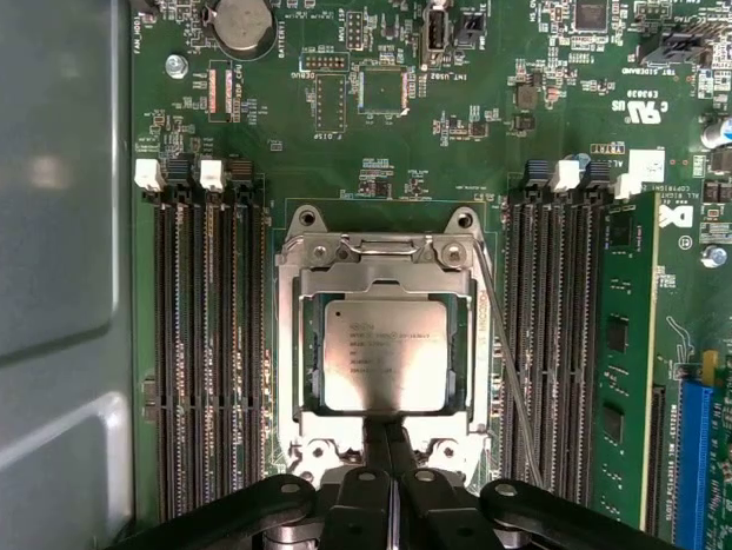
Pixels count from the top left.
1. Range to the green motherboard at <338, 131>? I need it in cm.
about 16.8cm
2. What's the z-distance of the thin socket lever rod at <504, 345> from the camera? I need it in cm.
about 17.1cm
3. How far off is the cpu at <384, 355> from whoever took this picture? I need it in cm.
about 16.3cm
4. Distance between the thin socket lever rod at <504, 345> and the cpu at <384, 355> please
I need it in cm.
about 4.5cm
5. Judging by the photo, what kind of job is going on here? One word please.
Assembly
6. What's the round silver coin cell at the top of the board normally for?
It keeps the board's clock and settings powered when the machine is off.
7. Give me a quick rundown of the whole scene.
A black gripper reaches in from the bottom edge toward a metal-framed processor socket on a green circuit board. Banks of dark memory slots run down both sides of the socket, and a green memory stick sits in the right bank. A smooth grey surface fills the left edge, and a blue slot is at the lower right.
